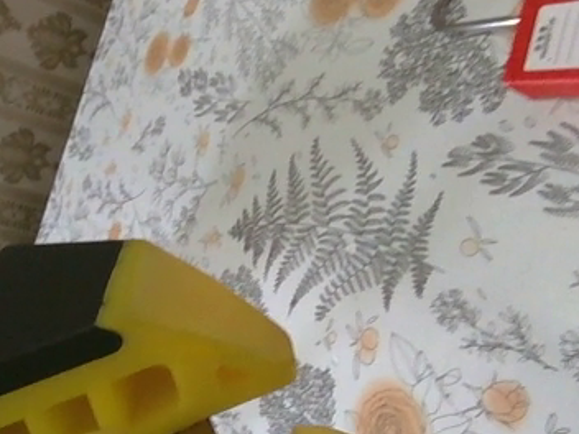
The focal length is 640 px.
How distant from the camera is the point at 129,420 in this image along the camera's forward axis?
0.342 feet

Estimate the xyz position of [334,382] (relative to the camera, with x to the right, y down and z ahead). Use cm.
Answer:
(2.2, 8.3, 33.0)

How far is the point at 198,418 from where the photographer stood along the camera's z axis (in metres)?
0.110

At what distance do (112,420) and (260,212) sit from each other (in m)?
0.303

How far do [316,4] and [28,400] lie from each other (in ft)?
1.170

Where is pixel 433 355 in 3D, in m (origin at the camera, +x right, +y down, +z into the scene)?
(0.062, 0.061, 0.294)

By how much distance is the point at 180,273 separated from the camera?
0.403ft

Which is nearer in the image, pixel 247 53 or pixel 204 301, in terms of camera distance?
pixel 204 301

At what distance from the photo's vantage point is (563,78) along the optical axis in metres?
0.256

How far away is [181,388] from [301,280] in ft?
0.848

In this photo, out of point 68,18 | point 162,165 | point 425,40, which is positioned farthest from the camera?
point 68,18

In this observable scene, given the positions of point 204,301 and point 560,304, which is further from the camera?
point 560,304

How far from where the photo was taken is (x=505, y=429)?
0.263 metres

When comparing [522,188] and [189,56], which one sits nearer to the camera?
[522,188]

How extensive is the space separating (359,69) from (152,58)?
0.860ft

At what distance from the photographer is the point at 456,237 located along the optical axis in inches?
11.75

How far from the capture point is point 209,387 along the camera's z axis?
10.9 centimetres

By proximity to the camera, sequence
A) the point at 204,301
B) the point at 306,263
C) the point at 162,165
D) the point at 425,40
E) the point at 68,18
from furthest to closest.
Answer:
the point at 68,18
the point at 162,165
the point at 306,263
the point at 425,40
the point at 204,301

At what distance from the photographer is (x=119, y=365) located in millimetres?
101

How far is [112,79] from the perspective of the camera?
617 millimetres

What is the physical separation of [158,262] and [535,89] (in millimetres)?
203

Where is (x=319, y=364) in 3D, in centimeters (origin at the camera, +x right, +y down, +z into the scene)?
(1.5, 7.7, 34.0)

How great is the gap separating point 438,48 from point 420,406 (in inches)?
6.76
